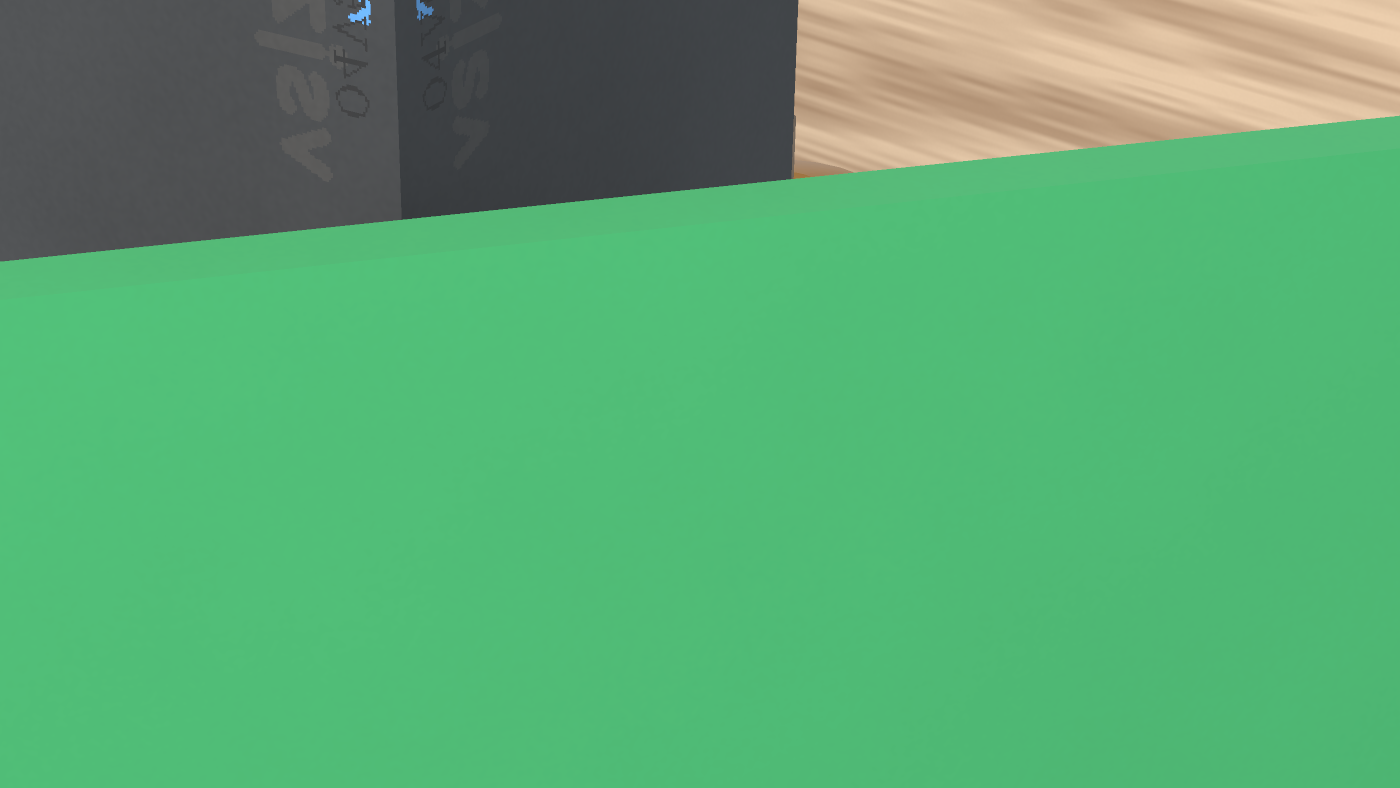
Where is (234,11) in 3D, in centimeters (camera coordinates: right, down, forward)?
(-3.9, -3.2, 21.6)

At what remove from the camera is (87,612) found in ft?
0.678

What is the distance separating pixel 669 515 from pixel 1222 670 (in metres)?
0.061

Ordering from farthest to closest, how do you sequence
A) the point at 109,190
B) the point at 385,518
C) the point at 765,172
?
the point at 765,172, the point at 109,190, the point at 385,518

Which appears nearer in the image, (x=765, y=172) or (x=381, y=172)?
(x=381, y=172)

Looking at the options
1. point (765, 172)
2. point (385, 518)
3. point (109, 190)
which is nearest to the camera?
point (385, 518)

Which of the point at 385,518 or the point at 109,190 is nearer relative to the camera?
the point at 385,518

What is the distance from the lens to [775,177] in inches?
10.82

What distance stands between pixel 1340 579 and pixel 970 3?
0.535m

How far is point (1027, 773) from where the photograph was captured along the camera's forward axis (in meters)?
0.245

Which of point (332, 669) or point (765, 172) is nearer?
point (332, 669)

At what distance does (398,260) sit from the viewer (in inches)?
7.93

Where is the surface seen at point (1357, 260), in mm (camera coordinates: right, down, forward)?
(58, -12, 230)

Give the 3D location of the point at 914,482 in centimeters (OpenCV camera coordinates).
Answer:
(1.9, 0.8, 22.6)

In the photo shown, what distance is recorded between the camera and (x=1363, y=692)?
0.832 ft

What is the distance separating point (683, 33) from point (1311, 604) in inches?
3.18

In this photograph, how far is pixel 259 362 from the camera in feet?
0.661

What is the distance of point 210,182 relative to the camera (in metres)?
0.225

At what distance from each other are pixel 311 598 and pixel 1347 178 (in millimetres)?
96

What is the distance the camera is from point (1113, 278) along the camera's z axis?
22.3 cm

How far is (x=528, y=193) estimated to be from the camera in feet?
0.761

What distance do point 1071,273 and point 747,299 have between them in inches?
1.15

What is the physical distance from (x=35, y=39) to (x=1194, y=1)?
1.725ft
